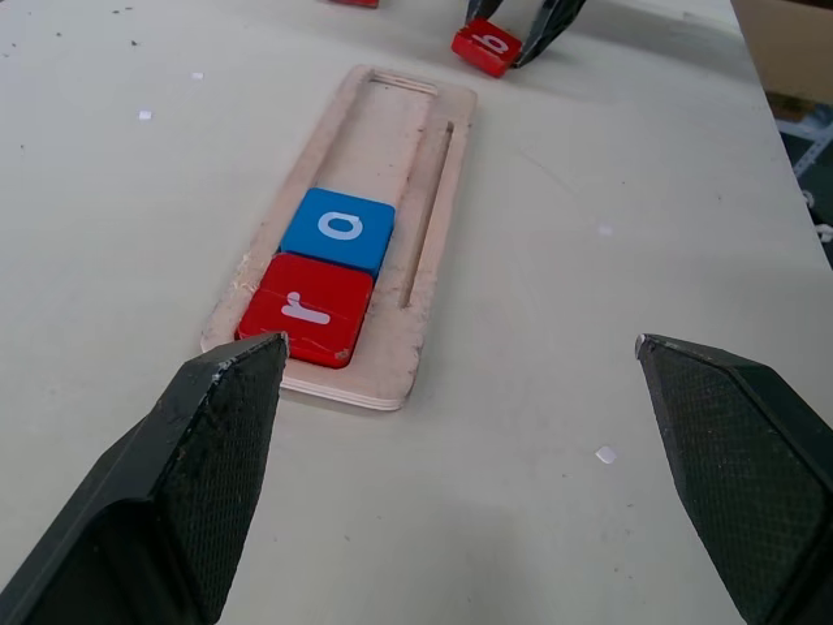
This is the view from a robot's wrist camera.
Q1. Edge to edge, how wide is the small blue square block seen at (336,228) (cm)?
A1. 3.2 centimeters

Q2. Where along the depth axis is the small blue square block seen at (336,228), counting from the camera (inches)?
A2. 6.5 inches

